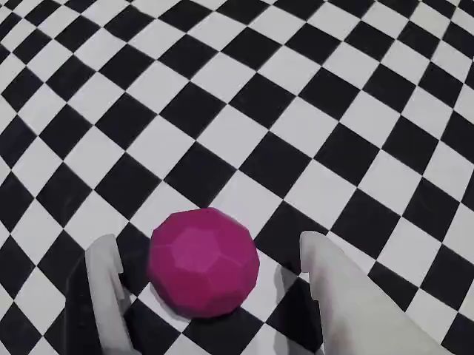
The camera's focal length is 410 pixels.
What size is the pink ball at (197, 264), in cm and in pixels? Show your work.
True span ≈ 3.2 cm
Opposite edges: (148, 272), (257, 255)
Span in the image = √((257 - 148)² + (272 - 255)²) = 110 px
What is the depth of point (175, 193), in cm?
14.5
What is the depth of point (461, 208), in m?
0.147
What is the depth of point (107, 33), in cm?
17.1
